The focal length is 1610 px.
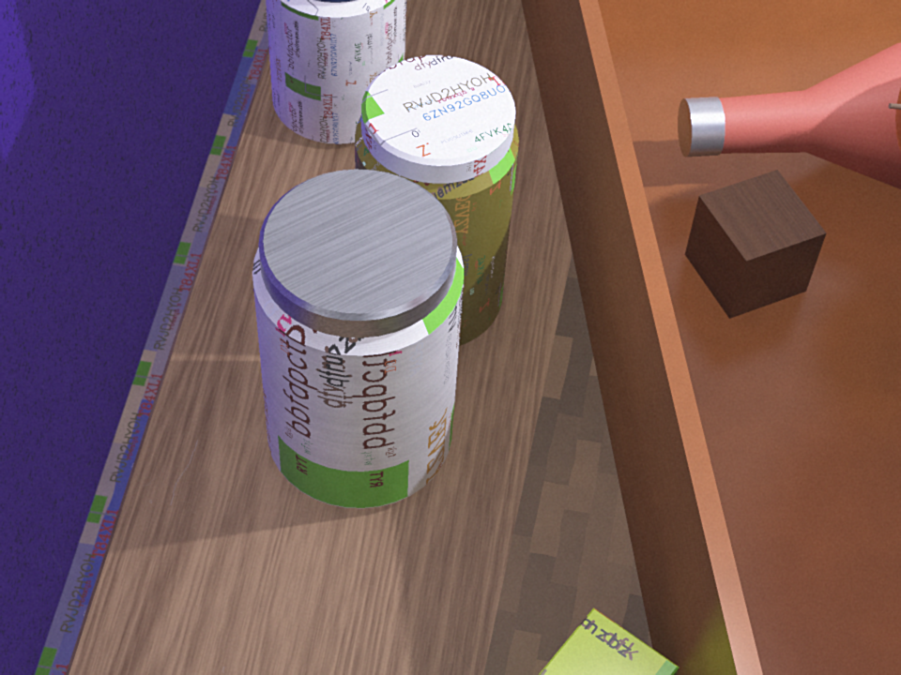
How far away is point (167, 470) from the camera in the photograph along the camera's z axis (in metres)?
0.740

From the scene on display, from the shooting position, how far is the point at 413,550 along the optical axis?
0.720 meters

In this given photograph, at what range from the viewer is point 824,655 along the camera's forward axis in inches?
27.32

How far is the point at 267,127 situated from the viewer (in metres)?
0.874

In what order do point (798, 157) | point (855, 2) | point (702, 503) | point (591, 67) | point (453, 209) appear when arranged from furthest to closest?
point (855, 2)
point (798, 157)
point (591, 67)
point (453, 209)
point (702, 503)

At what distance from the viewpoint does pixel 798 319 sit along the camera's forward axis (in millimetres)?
805

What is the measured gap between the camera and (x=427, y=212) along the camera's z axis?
65.2cm

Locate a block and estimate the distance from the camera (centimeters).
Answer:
(754, 243), 77.4 centimeters

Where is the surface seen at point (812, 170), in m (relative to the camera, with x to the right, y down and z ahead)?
(0.194, -0.090, 0.867)

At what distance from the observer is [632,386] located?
2.307ft

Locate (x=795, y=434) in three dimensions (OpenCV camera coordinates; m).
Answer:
(0.163, 0.046, 0.763)

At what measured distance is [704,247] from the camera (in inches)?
31.64

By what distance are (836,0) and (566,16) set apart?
0.229m

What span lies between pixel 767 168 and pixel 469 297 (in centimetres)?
20.9

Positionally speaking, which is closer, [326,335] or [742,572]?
[326,335]

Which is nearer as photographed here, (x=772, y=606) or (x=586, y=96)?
(x=772, y=606)

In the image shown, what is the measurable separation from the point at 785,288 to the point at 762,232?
1.57 inches

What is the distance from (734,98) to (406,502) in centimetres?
27.2
